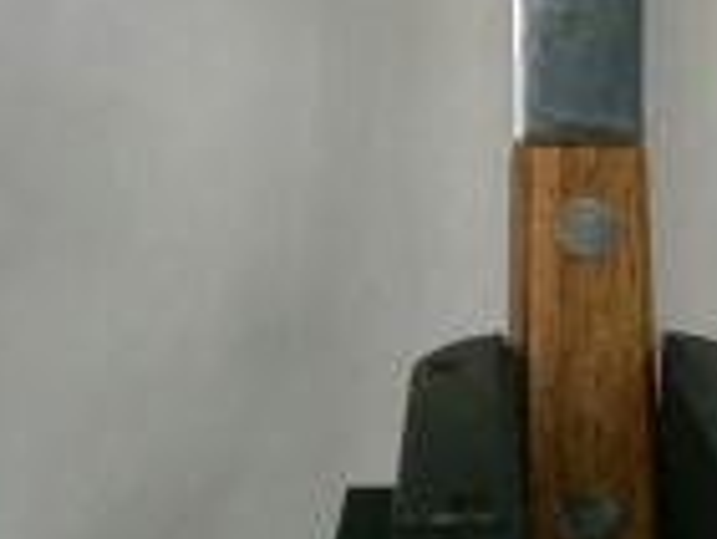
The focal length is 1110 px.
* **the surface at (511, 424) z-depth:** 83 mm.
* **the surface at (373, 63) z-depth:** 164 mm.
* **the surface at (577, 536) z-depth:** 86 mm.
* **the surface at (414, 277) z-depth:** 156 mm.
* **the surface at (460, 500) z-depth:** 74 mm.
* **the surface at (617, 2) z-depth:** 92 mm.
